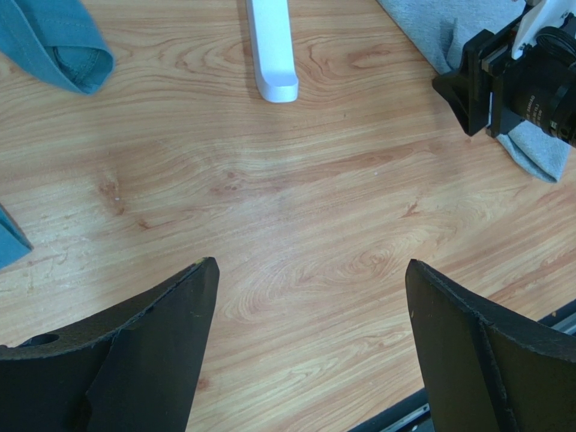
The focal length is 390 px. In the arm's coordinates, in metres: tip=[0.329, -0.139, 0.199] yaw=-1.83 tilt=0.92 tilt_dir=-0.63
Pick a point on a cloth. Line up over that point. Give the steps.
Cloth: at (42, 30)
Where the gripper would land: (211, 233)
Offset right in the image ~ -0.113 m
Offset up in the image ~ 0.133 m
Image right, in the arm's axes = (cos(yaw), sin(yaw)) = (cos(-1.83), sin(-1.83)) = (-0.256, -0.967)
Image up, in the arm's axes = (-sin(yaw), cos(yaw)) = (0.967, -0.256)
Move = offset right * image right + offset up * image up = -0.113 * (-0.256, -0.967) + 0.133 * (0.967, -0.256) = (0.158, 0.075) m
Target = tip + move = (0.329, -0.139) + (0.158, 0.075) = (0.487, -0.064) m
Length of the move = sqrt(0.158**2 + 0.075**2) = 0.175 m
Already lined up (within 0.02 m)? 0.175 >= 0.02, so no
